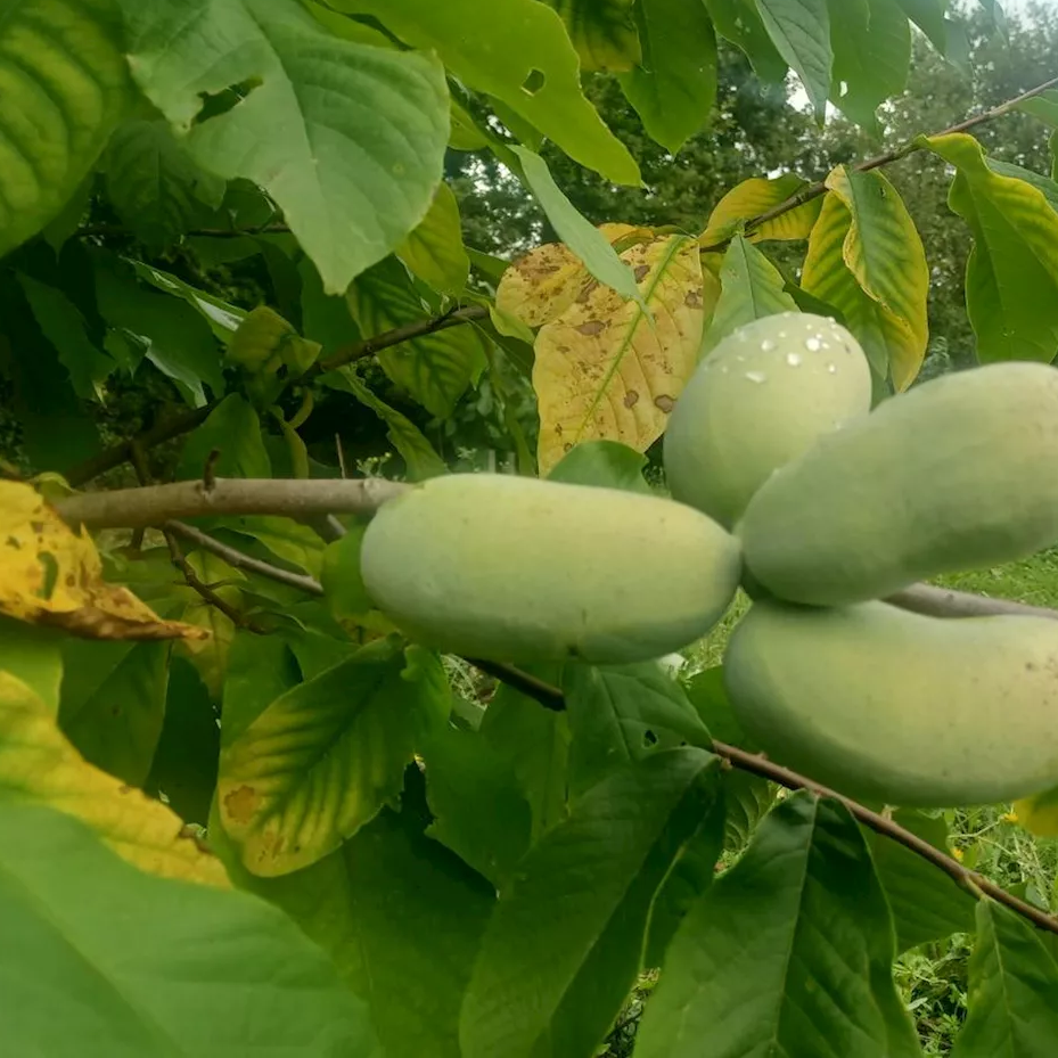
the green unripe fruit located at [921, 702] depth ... 37.8cm.
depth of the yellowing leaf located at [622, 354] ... 58.8cm.
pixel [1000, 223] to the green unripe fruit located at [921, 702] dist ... 34.4cm.
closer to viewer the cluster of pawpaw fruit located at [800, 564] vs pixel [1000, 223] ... The cluster of pawpaw fruit located at [800, 564].
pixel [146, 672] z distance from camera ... 53.1cm.
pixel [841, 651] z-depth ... 38.5cm.
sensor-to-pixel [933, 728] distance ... 37.8cm.
